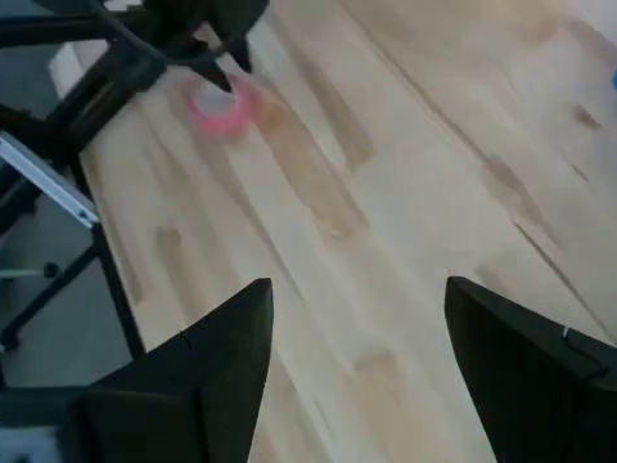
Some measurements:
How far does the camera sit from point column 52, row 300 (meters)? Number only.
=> 1.857
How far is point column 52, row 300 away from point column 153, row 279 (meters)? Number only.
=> 1.703
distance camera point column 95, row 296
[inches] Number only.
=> 68.1
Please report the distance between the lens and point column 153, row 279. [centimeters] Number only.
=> 45.8
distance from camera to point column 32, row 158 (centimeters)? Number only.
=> 49.9
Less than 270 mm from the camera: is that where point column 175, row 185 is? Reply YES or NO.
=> NO
